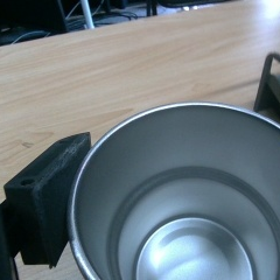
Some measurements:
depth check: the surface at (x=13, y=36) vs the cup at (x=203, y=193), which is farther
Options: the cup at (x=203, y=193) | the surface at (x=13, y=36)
the surface at (x=13, y=36)
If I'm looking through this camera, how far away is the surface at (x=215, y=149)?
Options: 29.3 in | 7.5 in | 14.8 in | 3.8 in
3.8 in
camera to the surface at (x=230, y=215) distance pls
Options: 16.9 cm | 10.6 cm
10.6 cm
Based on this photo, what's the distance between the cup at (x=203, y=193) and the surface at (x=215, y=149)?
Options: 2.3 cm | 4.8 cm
2.3 cm
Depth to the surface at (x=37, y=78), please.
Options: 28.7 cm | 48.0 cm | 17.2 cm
28.7 cm
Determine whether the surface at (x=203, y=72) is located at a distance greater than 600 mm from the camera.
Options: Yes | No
No
